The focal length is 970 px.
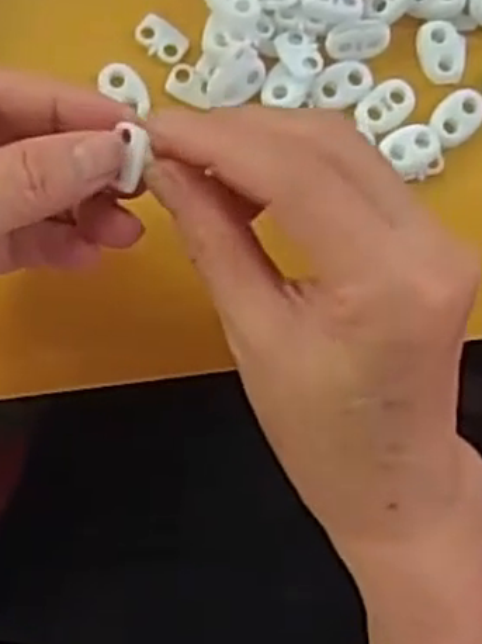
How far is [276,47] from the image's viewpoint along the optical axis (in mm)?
325

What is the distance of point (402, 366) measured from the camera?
24.3 cm

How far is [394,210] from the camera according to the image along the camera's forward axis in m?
0.25

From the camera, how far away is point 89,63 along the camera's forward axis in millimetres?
328

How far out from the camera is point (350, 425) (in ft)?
0.84

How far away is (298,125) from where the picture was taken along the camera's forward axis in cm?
24.4

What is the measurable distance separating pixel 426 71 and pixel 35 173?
0.16 meters

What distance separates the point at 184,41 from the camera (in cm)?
32.8

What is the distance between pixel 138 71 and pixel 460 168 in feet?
0.38

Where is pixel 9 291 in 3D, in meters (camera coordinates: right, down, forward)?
(-0.077, -0.010, 0.319)

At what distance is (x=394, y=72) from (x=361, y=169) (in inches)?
4.08

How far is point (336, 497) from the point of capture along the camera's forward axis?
0.28 metres

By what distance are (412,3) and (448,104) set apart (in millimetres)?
38

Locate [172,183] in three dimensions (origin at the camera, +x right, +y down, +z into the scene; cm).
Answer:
(-1.8, -3.7, 25.6)

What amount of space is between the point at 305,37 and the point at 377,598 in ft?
0.60

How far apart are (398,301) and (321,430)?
47 millimetres

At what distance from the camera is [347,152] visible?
0.25m

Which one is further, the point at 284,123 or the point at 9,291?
the point at 9,291

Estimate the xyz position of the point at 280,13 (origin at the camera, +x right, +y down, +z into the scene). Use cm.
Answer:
(1.3, -10.6, 32.4)
